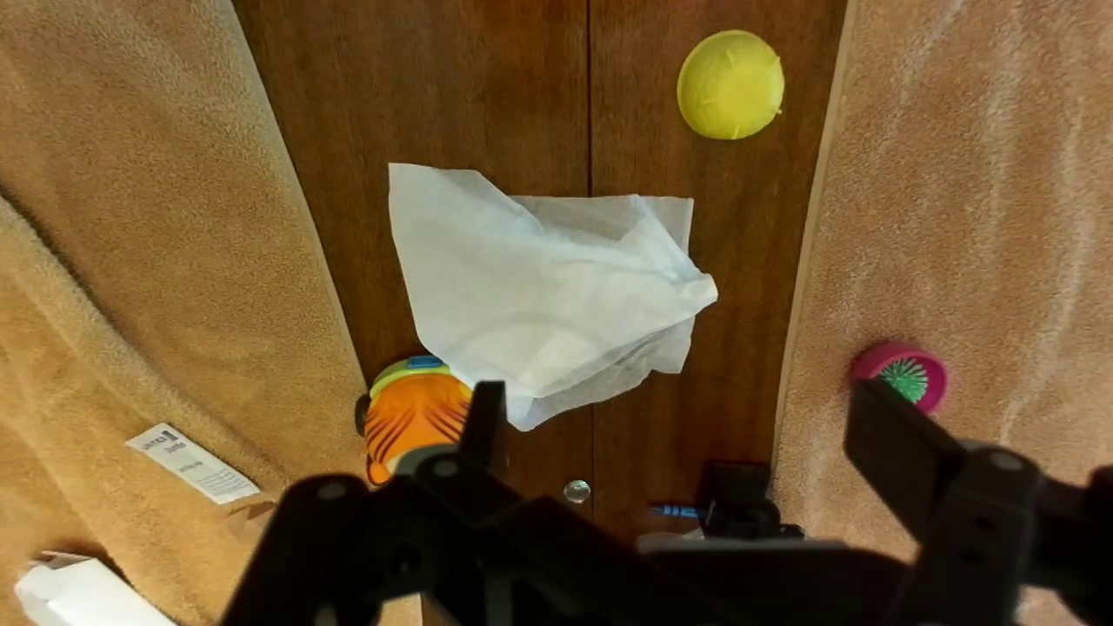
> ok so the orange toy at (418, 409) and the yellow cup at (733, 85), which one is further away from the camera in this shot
orange toy
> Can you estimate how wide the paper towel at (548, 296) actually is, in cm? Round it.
19
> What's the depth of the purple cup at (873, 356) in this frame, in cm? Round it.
44
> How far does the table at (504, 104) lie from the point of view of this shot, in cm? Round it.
37
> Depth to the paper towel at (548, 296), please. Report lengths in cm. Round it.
41
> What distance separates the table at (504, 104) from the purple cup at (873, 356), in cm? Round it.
30
